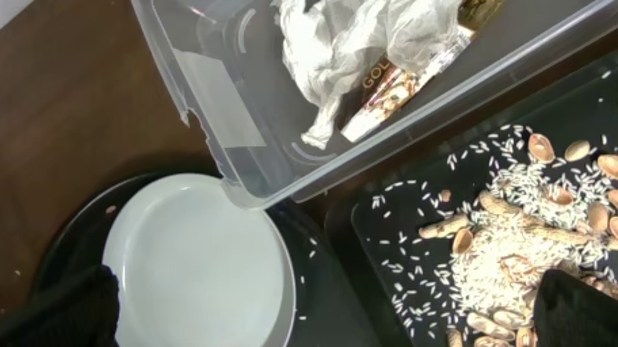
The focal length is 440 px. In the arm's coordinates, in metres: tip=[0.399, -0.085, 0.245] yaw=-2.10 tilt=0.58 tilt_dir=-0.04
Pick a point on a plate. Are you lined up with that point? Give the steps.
Plate: pixel (197, 254)
Where the gripper would land: (421, 201)
Gap right in the image ≈ -0.194 m
Gap up in the image ≈ -0.052 m
Image right, in the arm's axes = (cos(yaw), sin(yaw)) = (cos(-2.10), sin(-2.10)) = (-0.505, -0.863)
Image up, in the arm's axes = (-sin(yaw), cos(yaw)) = (0.863, -0.505)
Move = gap right · image right + gap up · image up = -0.194 · (-0.505, -0.863) + (-0.052) · (0.863, -0.505) = (0.053, 0.194) m
Goal = tip + move = (0.399, -0.085) + (0.053, 0.194) = (0.452, 0.109) m
Distance to move = √(0.053² + 0.194²) = 0.201 m
Lined up (within 0.02 m)? 0.201 ≥ 0.02, so no
